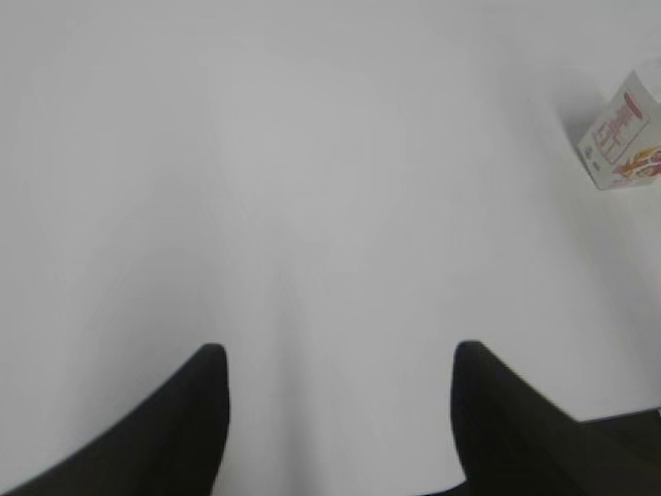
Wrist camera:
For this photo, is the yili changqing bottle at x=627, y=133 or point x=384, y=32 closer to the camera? Looks like the yili changqing bottle at x=627, y=133.
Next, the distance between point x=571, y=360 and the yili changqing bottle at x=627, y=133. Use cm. I'd say 17.2 centimeters.
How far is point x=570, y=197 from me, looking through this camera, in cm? Depth: 41.4 centimeters.
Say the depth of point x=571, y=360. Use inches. Estimated at 13.1 inches.
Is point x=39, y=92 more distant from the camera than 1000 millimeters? nope
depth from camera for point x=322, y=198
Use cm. Point x=322, y=198 sits about 40.2 centimeters away.
